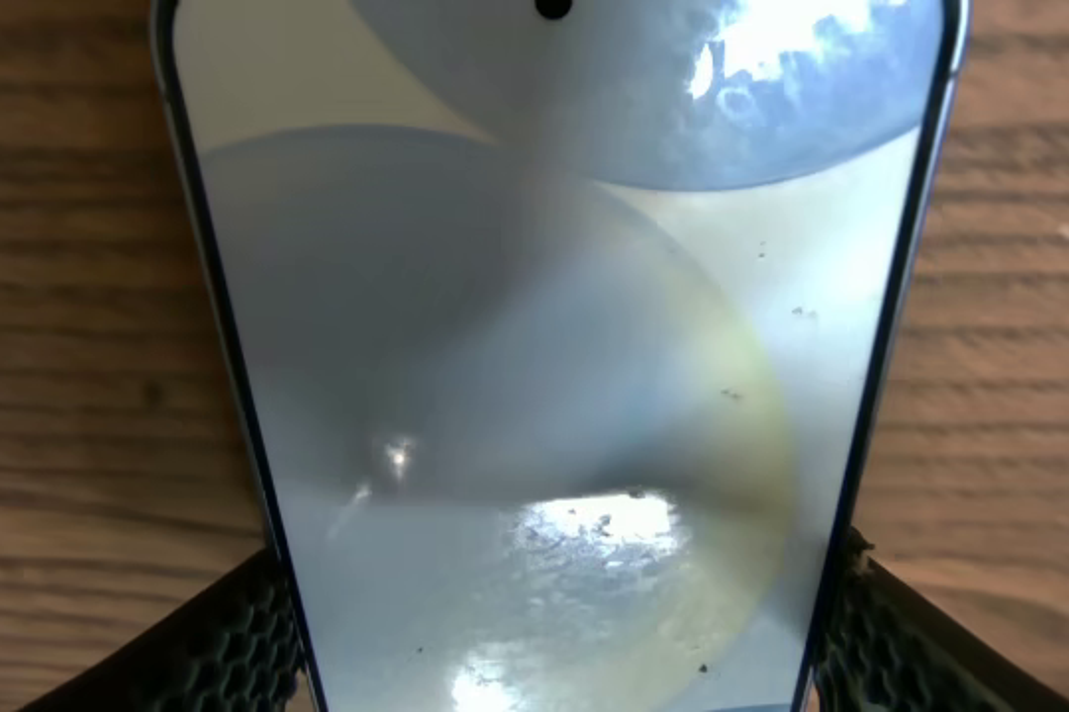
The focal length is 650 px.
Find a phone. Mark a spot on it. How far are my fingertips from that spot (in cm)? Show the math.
Where the fingertips would meet: at (526, 584), depth: about 9.5 cm
Phone: at (559, 206), depth: about 6.7 cm
Forward = object depth - fingertip depth = 6.7 - 9.5 = -2.8 cm
Right of the fingertips: about 0.4 cm
Down from the fingertips: about -4.9 cm
Straight-line distance = sqrt(forward^2 + right^2 + down^2) = sqrt((-2.8)^2 + 0.4^2 + (-4.9)^2) = 5.7 cm
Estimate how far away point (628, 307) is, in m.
0.072
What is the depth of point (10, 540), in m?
0.092
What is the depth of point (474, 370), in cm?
7.4
